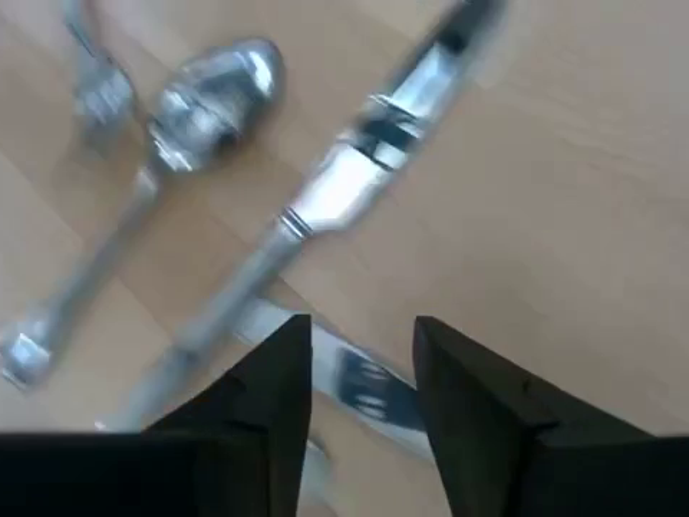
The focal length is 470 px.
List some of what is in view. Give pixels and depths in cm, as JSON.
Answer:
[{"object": "knife", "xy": [339, 187], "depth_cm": 16.9}]

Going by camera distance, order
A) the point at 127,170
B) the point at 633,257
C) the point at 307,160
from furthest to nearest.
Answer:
the point at 127,170
the point at 307,160
the point at 633,257

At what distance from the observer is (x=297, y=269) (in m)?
0.172

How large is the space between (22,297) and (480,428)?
215mm

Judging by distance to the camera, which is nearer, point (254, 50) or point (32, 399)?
point (254, 50)

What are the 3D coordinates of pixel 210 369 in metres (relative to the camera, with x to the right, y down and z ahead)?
(-0.052, 0.043, 0.178)

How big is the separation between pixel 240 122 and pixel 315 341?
87mm

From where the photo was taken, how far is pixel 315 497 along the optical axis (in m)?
0.164

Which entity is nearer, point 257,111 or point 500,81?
point 500,81

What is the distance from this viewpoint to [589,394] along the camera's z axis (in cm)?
14.4

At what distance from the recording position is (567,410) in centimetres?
6.4

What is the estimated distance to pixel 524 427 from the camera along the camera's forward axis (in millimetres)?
62

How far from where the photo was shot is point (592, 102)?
14.9 centimetres

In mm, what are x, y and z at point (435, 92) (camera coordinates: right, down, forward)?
(31, -57, 163)

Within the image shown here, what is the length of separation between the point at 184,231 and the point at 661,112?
168 mm

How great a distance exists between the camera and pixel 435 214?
160 millimetres

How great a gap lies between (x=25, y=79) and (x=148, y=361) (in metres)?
0.150

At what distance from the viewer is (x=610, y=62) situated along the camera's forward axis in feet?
0.488
